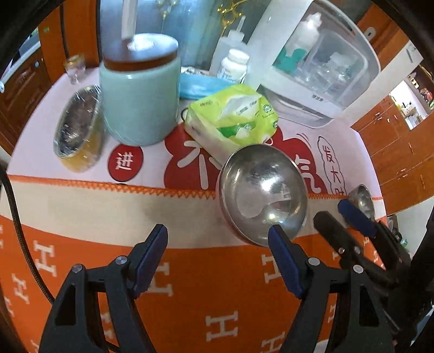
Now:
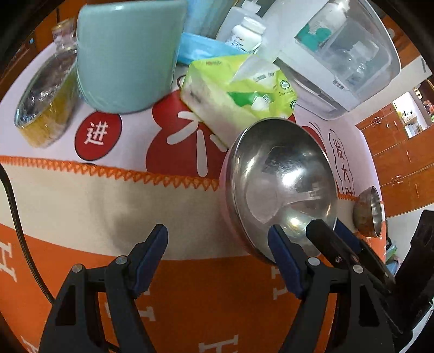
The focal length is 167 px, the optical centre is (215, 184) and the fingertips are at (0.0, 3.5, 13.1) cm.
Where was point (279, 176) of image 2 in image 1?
[261, 184]
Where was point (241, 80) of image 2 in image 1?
[226, 116]
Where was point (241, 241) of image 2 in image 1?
[236, 234]
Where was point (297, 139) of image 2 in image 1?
[270, 157]
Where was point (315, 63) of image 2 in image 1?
[293, 84]
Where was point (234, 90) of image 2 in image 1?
[221, 125]
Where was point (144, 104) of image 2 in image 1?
[158, 138]
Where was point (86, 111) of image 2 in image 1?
[113, 143]
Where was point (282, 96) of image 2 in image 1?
[265, 118]
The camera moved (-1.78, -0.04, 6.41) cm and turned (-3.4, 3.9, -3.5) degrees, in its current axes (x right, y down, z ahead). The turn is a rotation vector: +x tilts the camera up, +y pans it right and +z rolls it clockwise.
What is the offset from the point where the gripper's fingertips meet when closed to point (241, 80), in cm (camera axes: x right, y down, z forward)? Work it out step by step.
In image 1: (226, 116)
Lens distortion: too large to triangulate
Depth by eye ≈ 13.3 cm
Right of the camera ≈ 2.4 cm
Down from the camera ≈ -9.7 cm
From the fingertips = (right, down, depth) - fingertips = (2.4, -9.7, 13.3) - (0.0, 3.5, 13.1) = (2.4, -13.2, 0.2) cm
Is that point where the fingertips would close? no
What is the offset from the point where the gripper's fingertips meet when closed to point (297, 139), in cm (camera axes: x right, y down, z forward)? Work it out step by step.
In image 1: (270, 157)
Lens distortion: too large to triangulate
Depth by eye ≈ 13.9 cm
Right of the camera ≈ 7.7 cm
Down from the camera ≈ -4.1 cm
From the fingertips = (right, down, depth) - fingertips = (7.7, -4.1, 13.9) - (0.0, 3.5, 13.1) = (7.7, -7.6, 0.8) cm
Is that point where the fingertips would close? no
